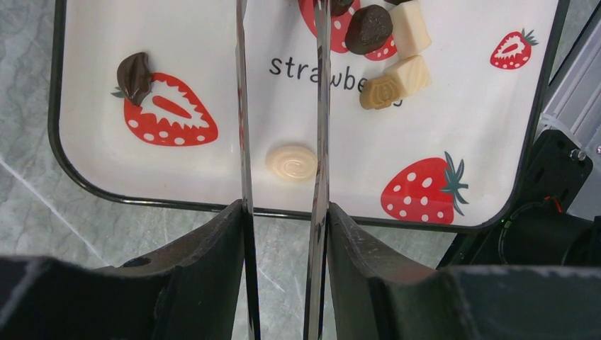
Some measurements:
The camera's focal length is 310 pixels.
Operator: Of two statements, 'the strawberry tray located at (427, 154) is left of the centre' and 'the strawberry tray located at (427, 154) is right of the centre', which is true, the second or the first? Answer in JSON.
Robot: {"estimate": "the second"}
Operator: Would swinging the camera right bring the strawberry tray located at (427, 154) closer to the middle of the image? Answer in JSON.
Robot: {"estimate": "yes"}
